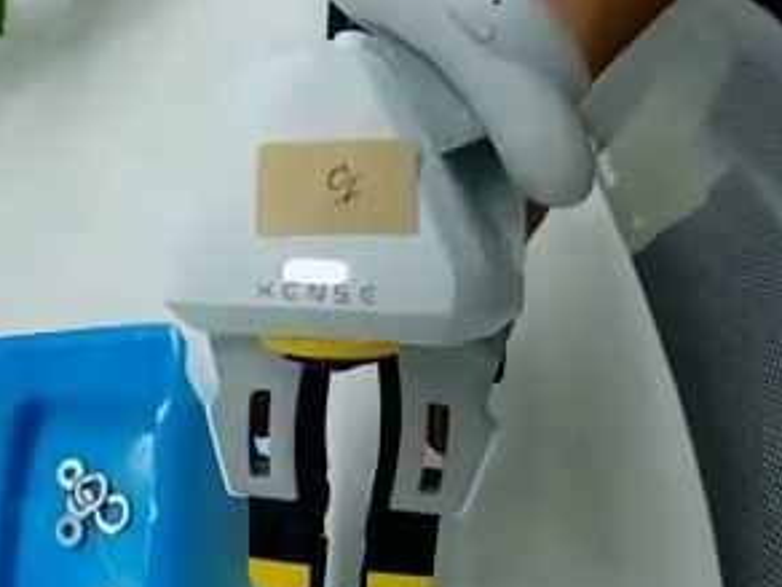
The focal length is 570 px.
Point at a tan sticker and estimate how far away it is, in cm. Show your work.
Pixel: (338, 186)
Endpoints: (258, 187), (416, 187)
Size in the image = 416 - 258 = 158 px
Actual size ~ 2.5 cm
Depth = focal length * actual size / size in the image = 570 * 2.5 / 158 = 9.0 cm
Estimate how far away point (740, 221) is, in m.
0.286
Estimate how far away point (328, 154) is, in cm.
8.6
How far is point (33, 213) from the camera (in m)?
0.360
